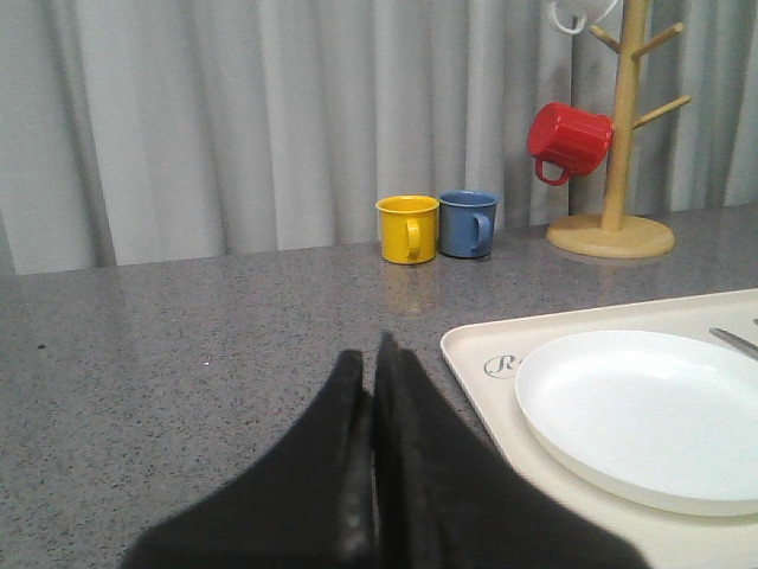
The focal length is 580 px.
The blue mug at pixel (467, 210) — how wide is it in reality?
7 cm
The yellow mug at pixel (406, 216) — how wide is it in reality?
7 cm
Which has the lower depth value, the wooden mug tree or the plate?
the plate
